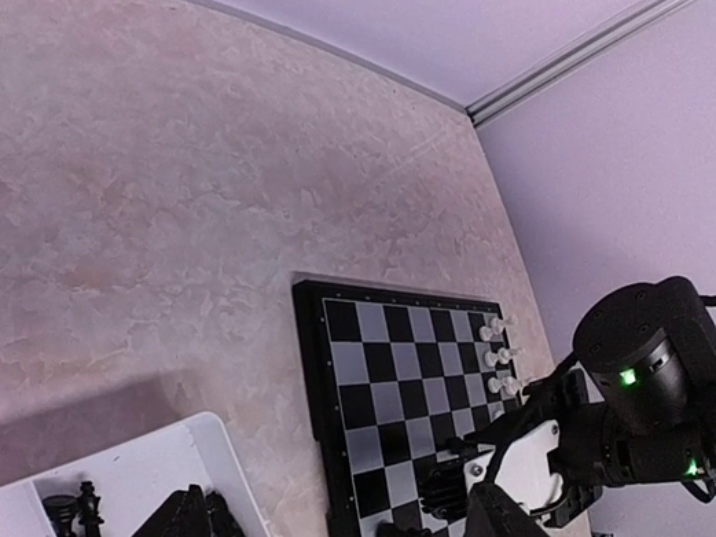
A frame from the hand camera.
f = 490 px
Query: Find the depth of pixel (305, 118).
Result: 17.3 inches
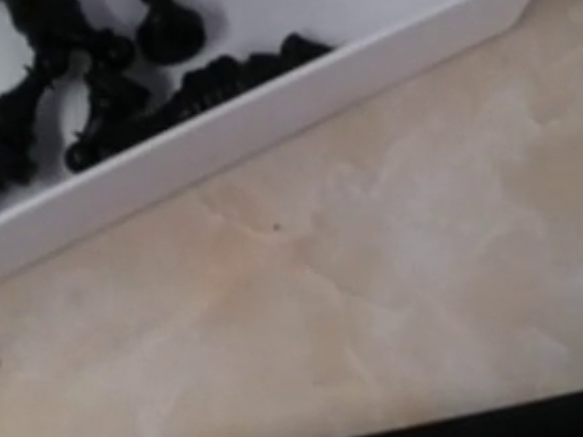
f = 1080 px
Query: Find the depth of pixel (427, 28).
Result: 9.0 inches
